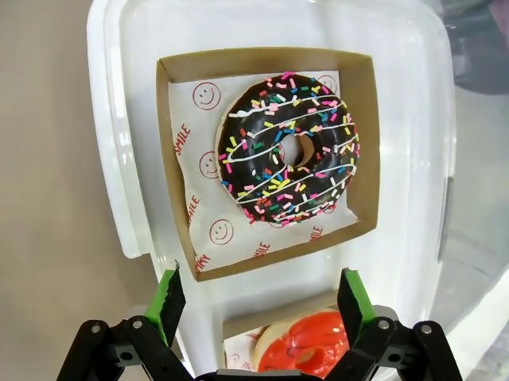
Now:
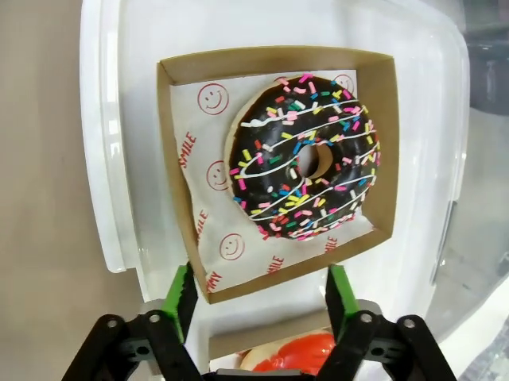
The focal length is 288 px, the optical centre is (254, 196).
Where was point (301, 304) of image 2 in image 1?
[308, 284]
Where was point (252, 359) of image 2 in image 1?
[265, 340]
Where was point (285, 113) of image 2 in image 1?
[267, 104]
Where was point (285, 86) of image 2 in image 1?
[269, 82]
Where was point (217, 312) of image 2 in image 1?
[226, 295]
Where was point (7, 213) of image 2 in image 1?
[29, 214]
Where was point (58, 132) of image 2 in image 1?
[73, 138]
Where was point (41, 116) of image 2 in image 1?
[57, 124]
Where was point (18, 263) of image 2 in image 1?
[41, 261]
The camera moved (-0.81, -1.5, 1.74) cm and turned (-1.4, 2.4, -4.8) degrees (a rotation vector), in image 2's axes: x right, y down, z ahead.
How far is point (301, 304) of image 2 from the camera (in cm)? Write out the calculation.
In image 1: (308, 284)
Lens distortion: too large to triangulate
Depth ≈ 22.1 cm
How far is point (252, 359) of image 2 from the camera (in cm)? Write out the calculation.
In image 1: (265, 340)
Lens distortion: too large to triangulate
Depth ≈ 19.3 cm
